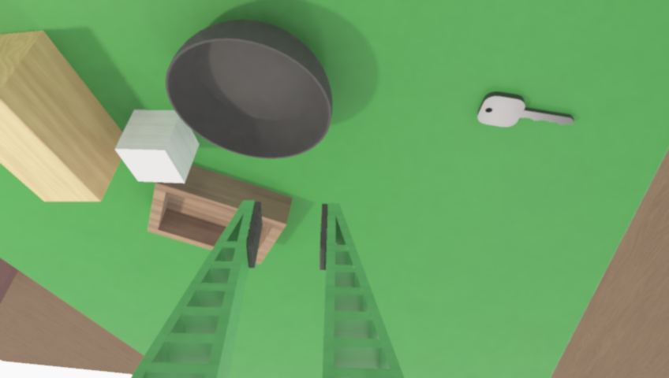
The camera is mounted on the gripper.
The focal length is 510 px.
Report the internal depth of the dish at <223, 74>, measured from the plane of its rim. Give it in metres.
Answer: Around 0.024 m
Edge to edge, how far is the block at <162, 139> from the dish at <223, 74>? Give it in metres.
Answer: Around 0.025 m
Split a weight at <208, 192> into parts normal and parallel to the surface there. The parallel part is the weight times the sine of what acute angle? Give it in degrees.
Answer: Around 90°
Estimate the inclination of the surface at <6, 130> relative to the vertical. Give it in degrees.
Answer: Around 90°
